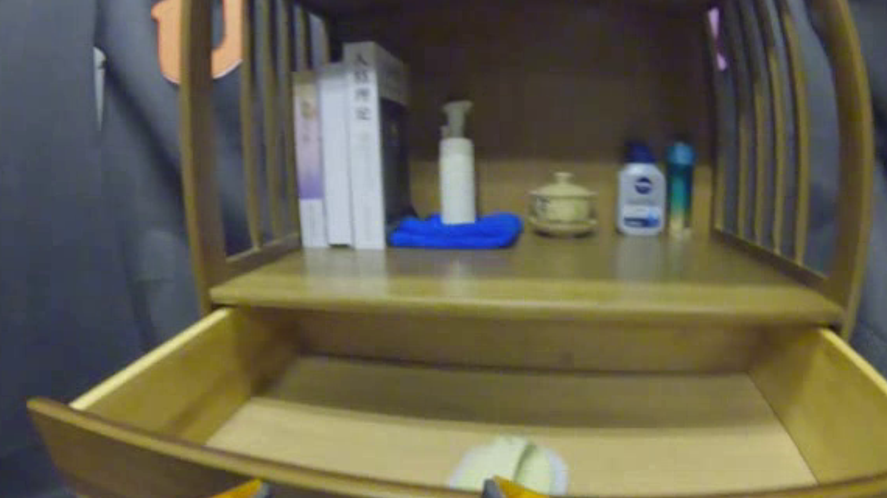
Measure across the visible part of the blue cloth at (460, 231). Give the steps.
True size: about 14.6 cm
Edges: (391, 234), (520, 229)
Apparent size = sqrt((520 - 391)^2 + (234 - 229)^2) = 129 px
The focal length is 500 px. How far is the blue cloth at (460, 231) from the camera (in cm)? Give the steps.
Distance from the camera = focal length * true size / apparent size = 500 * 14.6 / 129 = 56.6 cm
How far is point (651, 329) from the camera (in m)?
0.431
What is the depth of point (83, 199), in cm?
96.9
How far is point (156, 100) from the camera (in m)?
0.971
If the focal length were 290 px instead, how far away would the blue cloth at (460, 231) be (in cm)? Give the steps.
Distance from the camera = focal length * true size / apparent size = 290 * 14.6 / 129 = 32.8 cm
